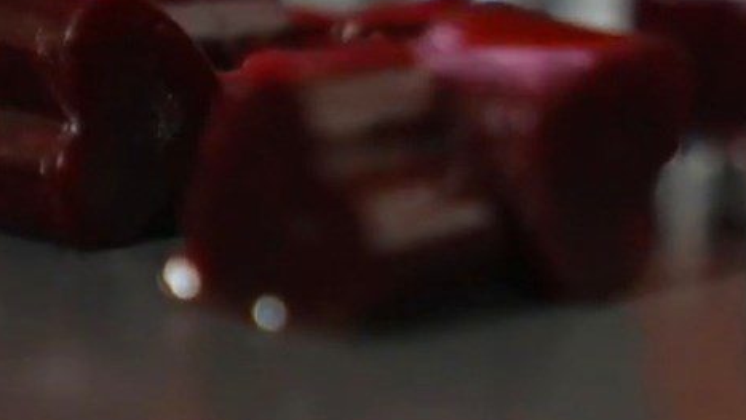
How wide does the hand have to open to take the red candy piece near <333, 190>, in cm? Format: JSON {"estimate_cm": 1.6}
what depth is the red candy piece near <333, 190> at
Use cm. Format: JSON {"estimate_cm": 15.7}
